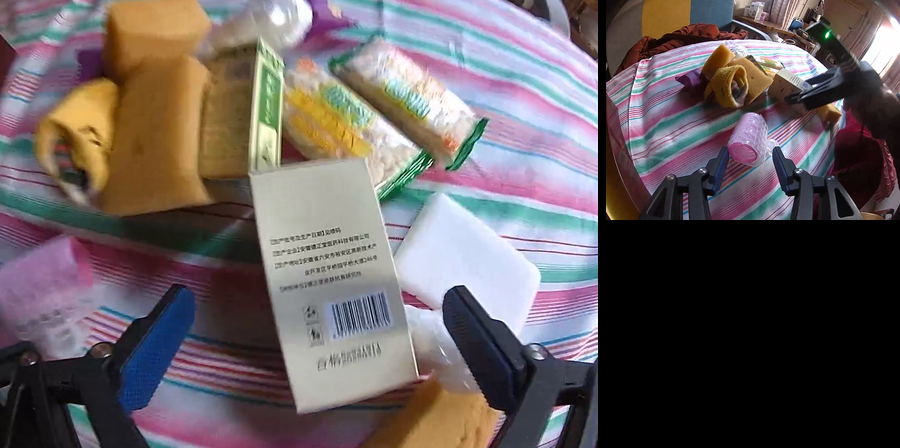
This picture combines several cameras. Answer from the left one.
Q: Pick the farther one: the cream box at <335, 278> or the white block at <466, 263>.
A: The white block sits farther back.
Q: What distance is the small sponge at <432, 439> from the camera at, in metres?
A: Close to 0.101 m.
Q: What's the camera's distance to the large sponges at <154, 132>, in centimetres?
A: 11.7 cm, roughly.
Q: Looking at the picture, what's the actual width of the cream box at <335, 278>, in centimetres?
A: Something like 4.9 cm.
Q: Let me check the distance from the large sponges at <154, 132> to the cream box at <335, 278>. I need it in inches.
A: Roughly 3.9 in.
